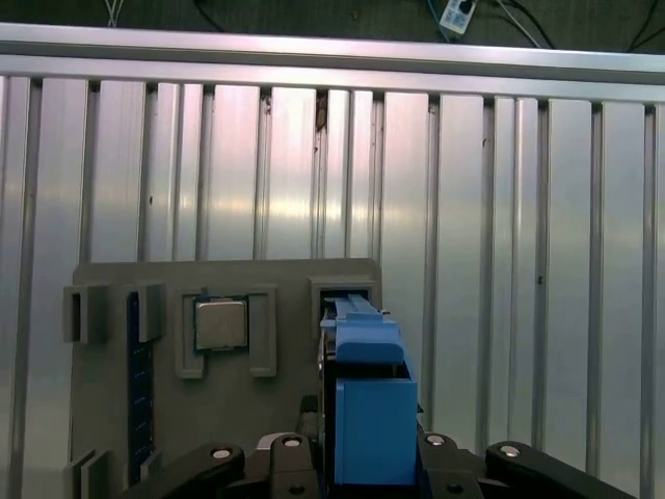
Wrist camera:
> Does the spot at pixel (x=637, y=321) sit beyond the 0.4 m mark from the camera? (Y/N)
N.
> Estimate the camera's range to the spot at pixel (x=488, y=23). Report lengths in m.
1.172 m.
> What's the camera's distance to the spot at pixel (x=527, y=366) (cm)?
29.0 cm.
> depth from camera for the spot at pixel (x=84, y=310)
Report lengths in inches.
9.9 in.
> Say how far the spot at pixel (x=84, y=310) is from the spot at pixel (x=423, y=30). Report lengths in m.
1.199 m.
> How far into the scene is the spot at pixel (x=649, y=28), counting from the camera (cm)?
120.0 cm.
